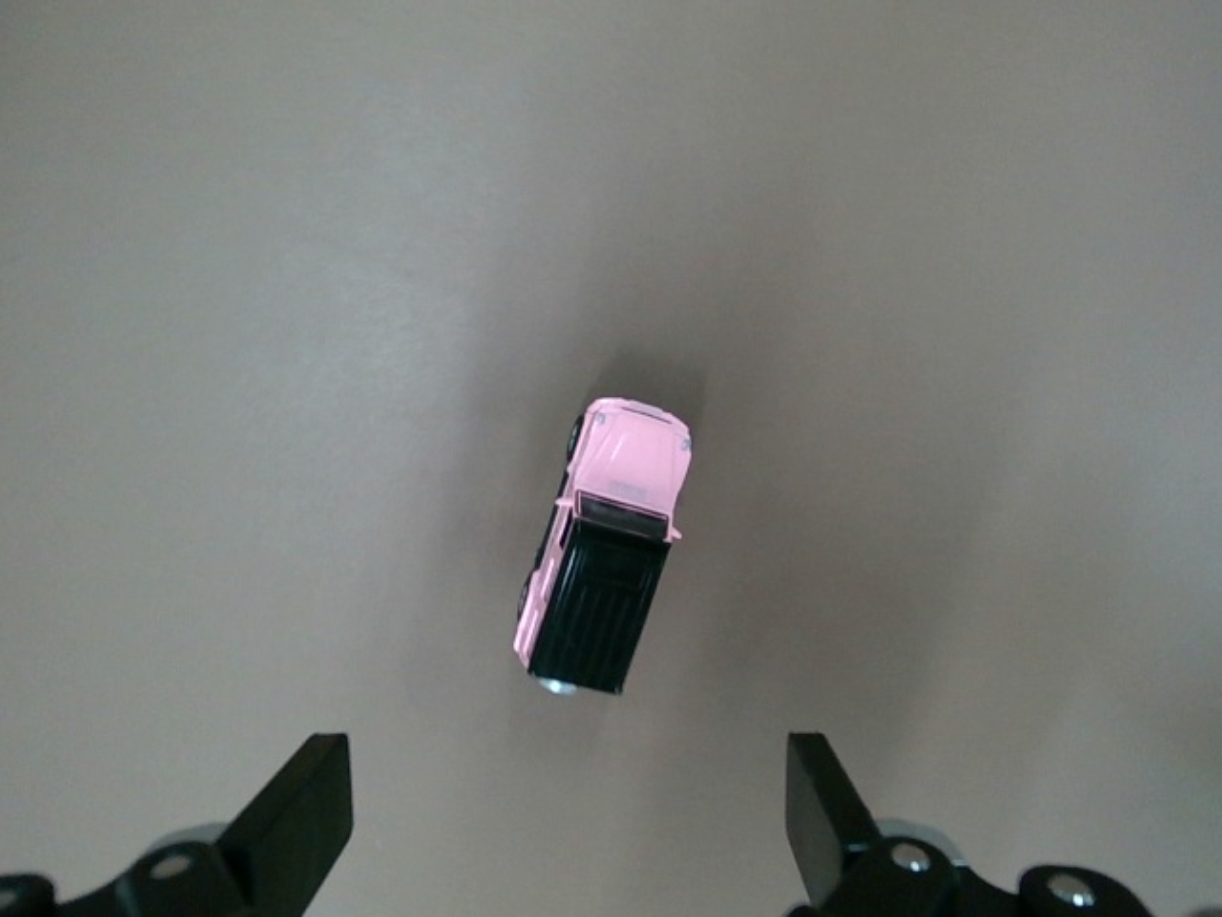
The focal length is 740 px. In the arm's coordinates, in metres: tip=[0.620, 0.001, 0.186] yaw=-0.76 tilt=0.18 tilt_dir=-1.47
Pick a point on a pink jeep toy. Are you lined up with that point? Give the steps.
Pink jeep toy: at (587, 593)
Where the gripper would land: (539, 517)
Gap right in the picture ~ 0.017 m
Gap up in the picture ~ -0.021 m
Picture right, in the arm's axes = (cos(yaw), sin(yaw)) = (cos(-0.76), sin(-0.76)) = (0.725, -0.689)
Picture up, in the arm's axes = (-sin(yaw), cos(yaw)) = (0.689, 0.725)
Move = gap right * picture right + gap up * picture up = 0.017 * (0.725, -0.689) + (-0.021) * (0.689, 0.725) = (-0.002, -0.027) m
Target = tip + move = (0.620, 0.001) + (-0.002, -0.027) = (0.618, -0.026) m
Length of the move = sqrt((-0.002)**2 + (-0.027)**2) = 0.027 m
Lined up (within 0.02 m)? 0.027 >= 0.02, so no
